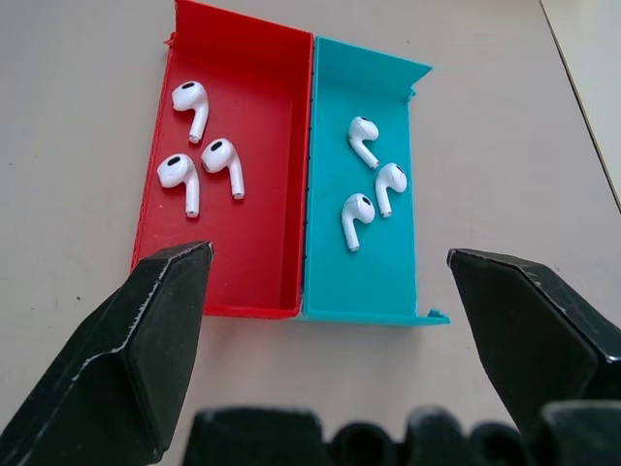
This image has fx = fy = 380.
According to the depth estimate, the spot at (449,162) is 25 centimetres from the camera.
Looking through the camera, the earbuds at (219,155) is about 19 centimetres away.
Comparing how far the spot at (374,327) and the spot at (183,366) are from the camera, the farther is the spot at (374,327).
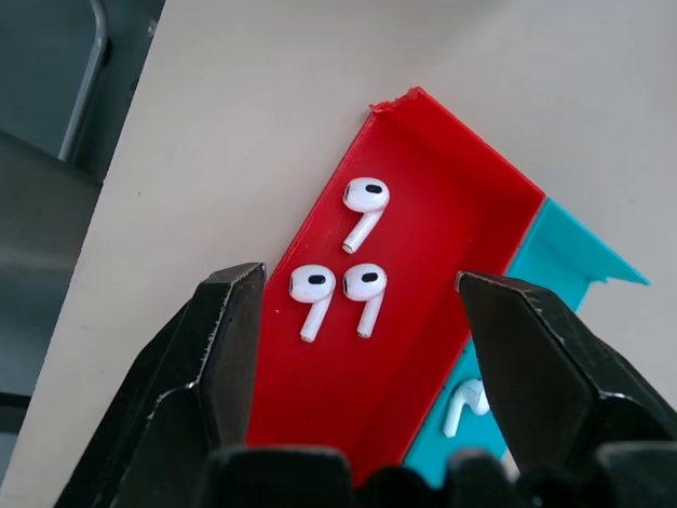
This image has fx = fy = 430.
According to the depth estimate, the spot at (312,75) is 18 centimetres from the camera.
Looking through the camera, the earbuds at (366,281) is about 17 centimetres away.
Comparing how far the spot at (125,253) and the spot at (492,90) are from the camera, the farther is the spot at (492,90).
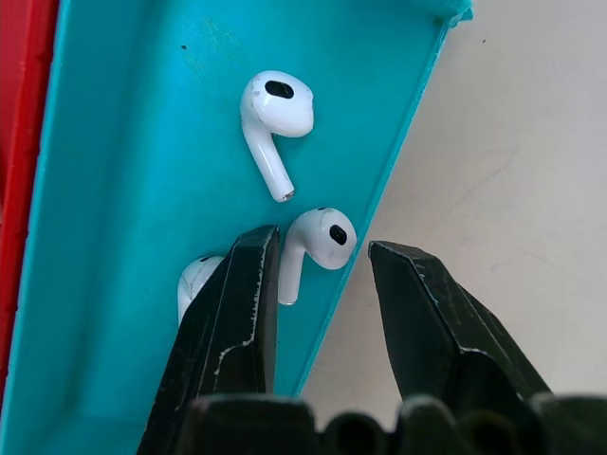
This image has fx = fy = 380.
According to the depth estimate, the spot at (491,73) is 10 centimetres from the camera.
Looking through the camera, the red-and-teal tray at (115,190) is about 9 centimetres away.
